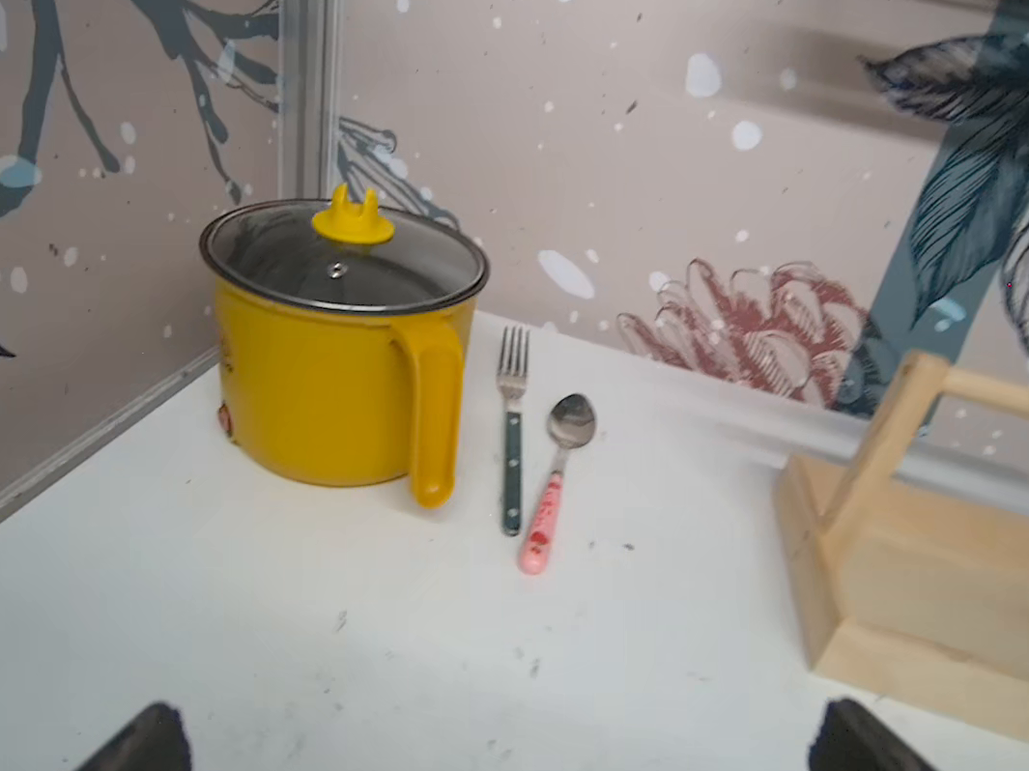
How wide does the yellow pot at (343, 305) measure? Answer: 5.5 inches
